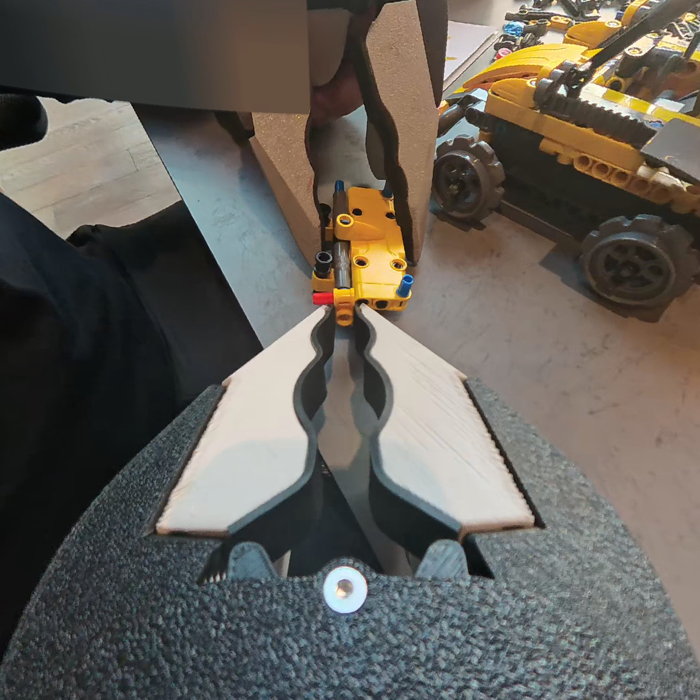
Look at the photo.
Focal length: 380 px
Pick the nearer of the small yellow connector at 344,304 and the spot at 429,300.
The small yellow connector at 344,304.
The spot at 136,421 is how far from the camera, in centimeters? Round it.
About 23cm.
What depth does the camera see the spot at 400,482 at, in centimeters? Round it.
About 7cm.
